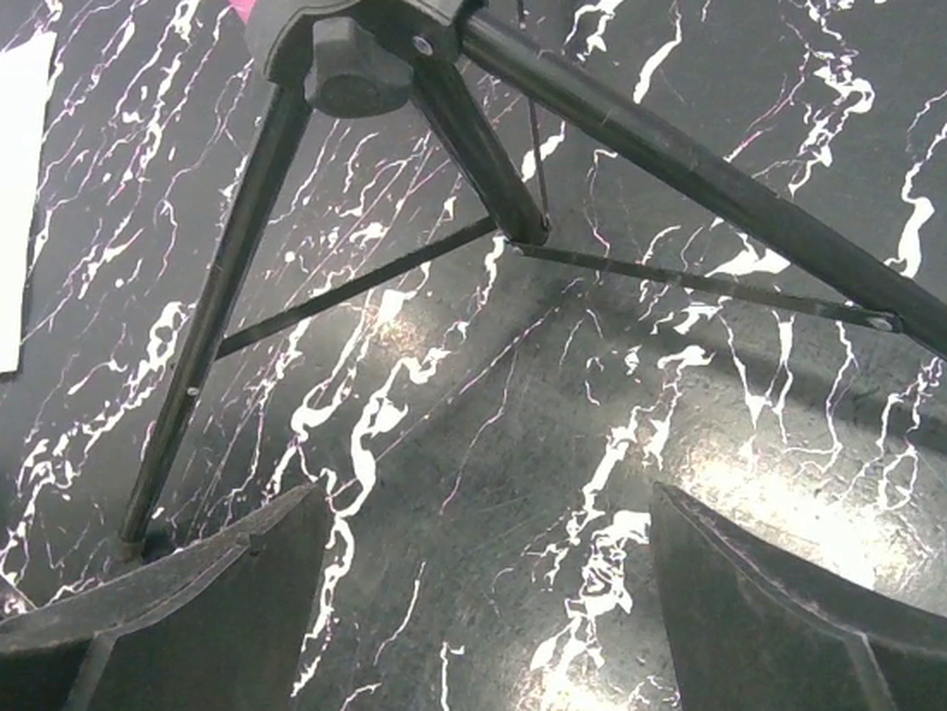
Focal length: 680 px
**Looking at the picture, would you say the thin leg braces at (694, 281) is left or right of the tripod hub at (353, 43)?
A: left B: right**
B

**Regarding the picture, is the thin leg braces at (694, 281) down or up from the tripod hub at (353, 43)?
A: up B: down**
B

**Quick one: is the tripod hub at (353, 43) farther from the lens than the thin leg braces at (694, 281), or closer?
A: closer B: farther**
A

